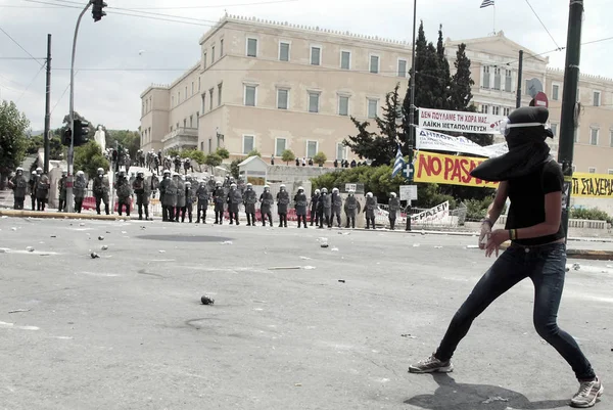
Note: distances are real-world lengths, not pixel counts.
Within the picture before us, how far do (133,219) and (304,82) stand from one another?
52058 millimetres

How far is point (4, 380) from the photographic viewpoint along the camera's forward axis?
12.8 ft

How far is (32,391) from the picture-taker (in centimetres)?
377

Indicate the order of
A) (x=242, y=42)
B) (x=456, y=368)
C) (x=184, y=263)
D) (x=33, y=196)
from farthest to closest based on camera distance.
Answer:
1. (x=242, y=42)
2. (x=33, y=196)
3. (x=184, y=263)
4. (x=456, y=368)

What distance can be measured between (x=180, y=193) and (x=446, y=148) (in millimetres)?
11786

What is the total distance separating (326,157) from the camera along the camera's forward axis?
71250mm

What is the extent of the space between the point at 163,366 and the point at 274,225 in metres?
26.3

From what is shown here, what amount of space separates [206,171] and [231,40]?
1678cm

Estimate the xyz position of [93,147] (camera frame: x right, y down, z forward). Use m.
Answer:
(-15.35, -4.12, 48.72)

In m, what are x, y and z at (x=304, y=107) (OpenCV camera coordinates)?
(-0.17, -10.72, 74.69)

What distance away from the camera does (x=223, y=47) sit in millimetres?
72125

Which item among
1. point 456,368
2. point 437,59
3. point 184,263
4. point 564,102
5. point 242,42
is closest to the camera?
point 456,368

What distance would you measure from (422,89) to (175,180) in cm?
2363

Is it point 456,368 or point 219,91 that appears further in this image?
point 219,91

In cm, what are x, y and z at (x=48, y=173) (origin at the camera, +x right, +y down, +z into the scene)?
(-1238, -152, 3244)

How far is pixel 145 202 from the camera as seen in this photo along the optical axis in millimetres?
25141

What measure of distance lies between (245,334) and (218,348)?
505 mm

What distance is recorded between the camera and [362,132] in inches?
1750

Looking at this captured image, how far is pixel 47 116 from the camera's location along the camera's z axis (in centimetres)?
3359

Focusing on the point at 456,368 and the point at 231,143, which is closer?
the point at 456,368

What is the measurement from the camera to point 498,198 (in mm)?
4348

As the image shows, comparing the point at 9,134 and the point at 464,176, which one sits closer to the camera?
the point at 464,176

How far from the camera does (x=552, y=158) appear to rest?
13.6ft
